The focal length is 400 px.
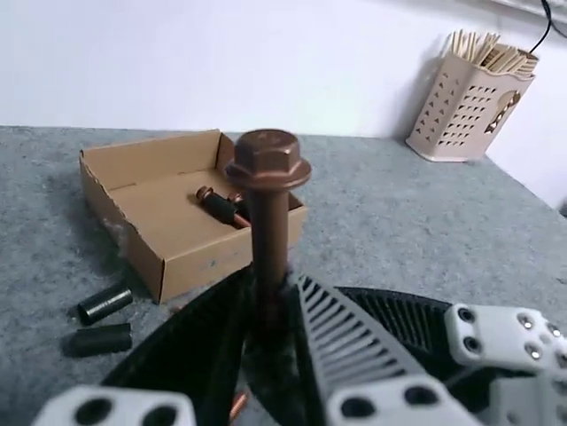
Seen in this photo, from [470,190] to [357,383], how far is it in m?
0.611

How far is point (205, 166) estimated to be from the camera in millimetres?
468

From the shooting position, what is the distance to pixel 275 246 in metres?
0.110

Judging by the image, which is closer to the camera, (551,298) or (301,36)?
(551,298)

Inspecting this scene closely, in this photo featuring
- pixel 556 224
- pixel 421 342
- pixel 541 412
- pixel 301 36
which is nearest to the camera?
pixel 541 412

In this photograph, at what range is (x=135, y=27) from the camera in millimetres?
433

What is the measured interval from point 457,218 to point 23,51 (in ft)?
1.782

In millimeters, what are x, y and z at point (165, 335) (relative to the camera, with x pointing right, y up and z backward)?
(-28, -29, -95)

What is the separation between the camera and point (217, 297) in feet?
0.365

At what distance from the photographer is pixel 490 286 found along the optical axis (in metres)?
0.442

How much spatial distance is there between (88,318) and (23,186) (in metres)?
0.173

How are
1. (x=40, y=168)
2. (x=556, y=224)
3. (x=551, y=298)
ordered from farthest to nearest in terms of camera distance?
(x=556, y=224), (x=551, y=298), (x=40, y=168)

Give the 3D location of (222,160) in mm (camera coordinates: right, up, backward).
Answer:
(-71, 63, -468)

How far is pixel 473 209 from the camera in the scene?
0.571 m

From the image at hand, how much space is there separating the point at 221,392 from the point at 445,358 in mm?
82

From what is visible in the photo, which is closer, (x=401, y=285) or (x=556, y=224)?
(x=401, y=285)

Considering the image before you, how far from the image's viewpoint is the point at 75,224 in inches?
14.06

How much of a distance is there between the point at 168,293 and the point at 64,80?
0.283 metres

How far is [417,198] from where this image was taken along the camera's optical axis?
0.558 metres

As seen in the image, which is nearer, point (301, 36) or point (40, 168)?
point (40, 168)

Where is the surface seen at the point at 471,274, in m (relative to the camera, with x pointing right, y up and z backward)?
(0.211, -0.068, -0.451)

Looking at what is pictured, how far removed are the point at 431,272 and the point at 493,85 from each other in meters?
0.341

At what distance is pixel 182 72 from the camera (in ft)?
1.591
